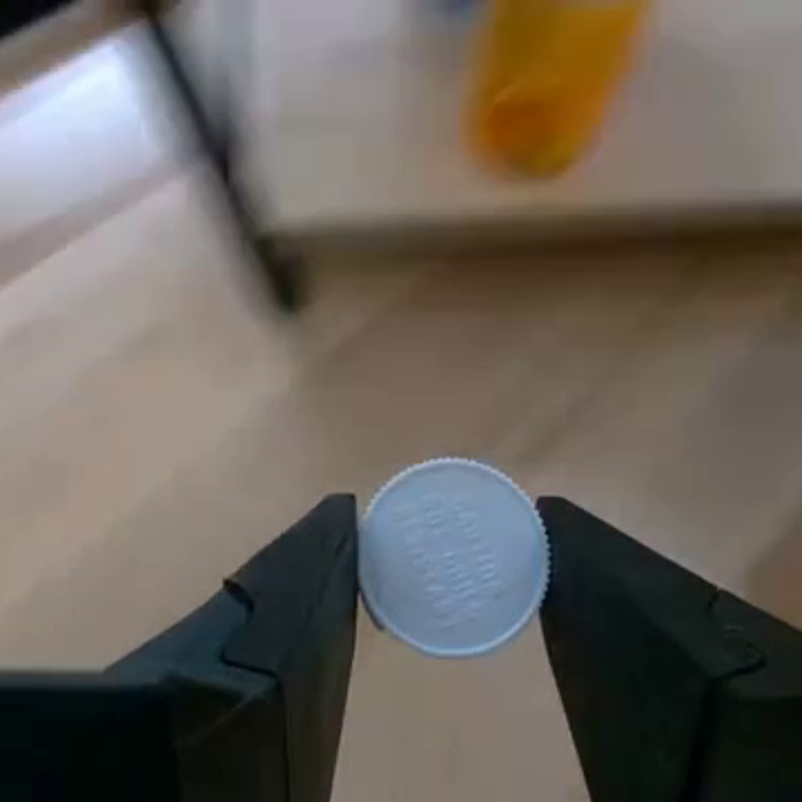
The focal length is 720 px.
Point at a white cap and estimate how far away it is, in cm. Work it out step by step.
Position in the image: (451, 555)
Edges: (454, 457), (454, 658)
Span in pixels = 658 - 457 = 201 px
Actual span ≈ 2.6 cm
Distance from the camera = focal length × actual span / span in pixels = 720 × 2.6 / 201 = 9.3 cm
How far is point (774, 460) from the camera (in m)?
0.228
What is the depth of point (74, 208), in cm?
24.8
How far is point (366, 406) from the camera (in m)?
0.226
